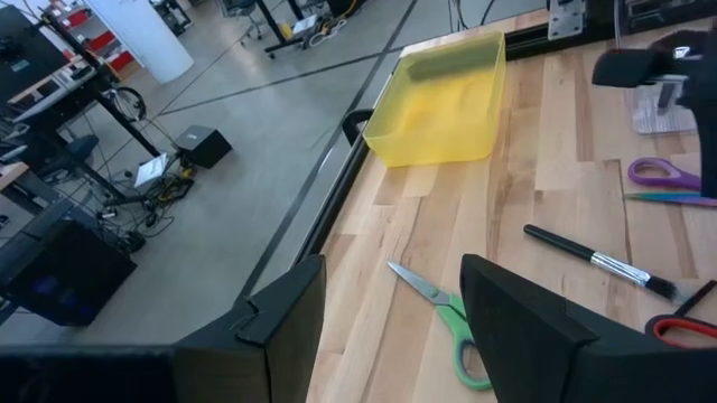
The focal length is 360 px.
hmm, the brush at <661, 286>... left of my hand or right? right
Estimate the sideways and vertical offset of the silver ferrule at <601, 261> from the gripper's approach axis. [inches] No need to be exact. right: 8, then down: 4
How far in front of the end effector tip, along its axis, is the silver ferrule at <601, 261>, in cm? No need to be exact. 20
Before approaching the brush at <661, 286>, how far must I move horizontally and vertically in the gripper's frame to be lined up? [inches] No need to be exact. right: 9, then down: 4
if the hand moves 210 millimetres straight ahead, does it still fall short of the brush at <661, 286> no
